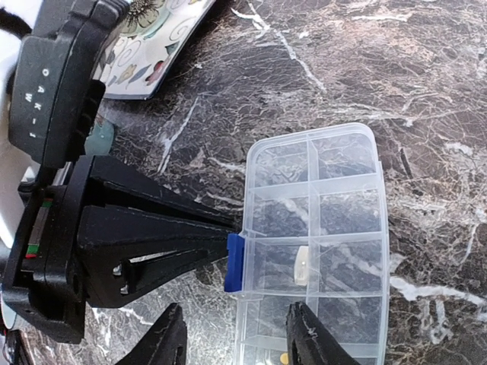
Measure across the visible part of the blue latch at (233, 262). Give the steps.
Real size ≈ 2.5 cm
Endpoints: (232, 292), (236, 233)
Apparent size = √((236 - 232)² + (292 - 233)²) = 59 px
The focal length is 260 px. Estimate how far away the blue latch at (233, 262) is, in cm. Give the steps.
Distance from the camera = focal length × real size / apparent size = 260 × 2.5 / 59 = 11.0 cm
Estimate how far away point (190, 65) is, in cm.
23.4
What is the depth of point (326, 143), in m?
0.137
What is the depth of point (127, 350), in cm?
15.9
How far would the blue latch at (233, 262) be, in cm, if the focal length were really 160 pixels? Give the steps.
Distance from the camera = focal length × real size / apparent size = 160 × 2.5 / 59 = 6.8 cm
